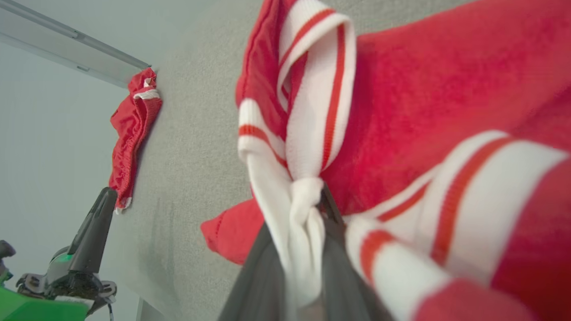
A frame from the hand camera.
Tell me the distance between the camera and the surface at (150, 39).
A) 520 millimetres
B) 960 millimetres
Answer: B
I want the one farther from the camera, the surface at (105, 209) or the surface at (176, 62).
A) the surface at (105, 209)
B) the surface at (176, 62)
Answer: B
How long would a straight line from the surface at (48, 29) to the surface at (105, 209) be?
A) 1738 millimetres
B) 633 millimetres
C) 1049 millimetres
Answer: C
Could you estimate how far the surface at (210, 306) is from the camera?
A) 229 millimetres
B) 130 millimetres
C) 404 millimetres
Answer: A
